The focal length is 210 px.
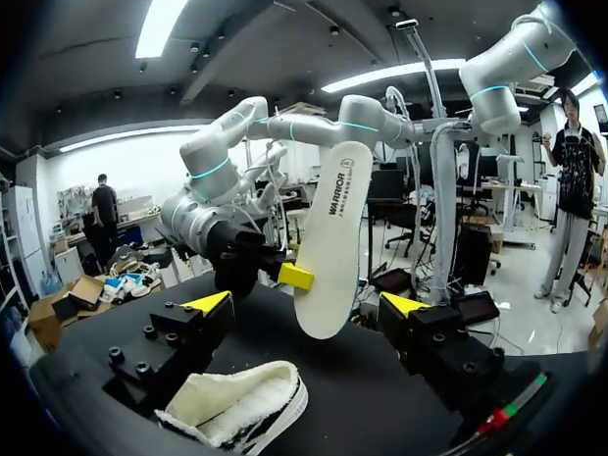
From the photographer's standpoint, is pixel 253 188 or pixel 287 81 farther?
pixel 287 81

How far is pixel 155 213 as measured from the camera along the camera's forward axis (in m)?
3.415

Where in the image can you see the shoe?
(236, 409)

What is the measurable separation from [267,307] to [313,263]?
23.8cm

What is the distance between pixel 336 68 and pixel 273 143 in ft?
11.767

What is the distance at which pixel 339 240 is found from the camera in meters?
0.233

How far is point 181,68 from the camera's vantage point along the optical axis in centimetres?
230.8

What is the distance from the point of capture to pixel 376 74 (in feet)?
8.013

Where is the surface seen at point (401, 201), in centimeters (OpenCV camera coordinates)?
(71.9, -19.3, 140.3)

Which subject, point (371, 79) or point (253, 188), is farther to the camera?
point (371, 79)

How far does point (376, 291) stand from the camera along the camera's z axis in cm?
114.2

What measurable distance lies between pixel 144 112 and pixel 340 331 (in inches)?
186.35

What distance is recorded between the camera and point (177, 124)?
11.484 feet

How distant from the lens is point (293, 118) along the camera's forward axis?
1.922 feet

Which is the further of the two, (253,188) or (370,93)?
(370,93)

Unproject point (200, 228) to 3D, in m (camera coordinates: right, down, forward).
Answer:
(-0.174, 0.001, 0.318)

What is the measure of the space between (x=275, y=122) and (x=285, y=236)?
2041 millimetres

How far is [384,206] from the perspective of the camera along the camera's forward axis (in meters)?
1.520
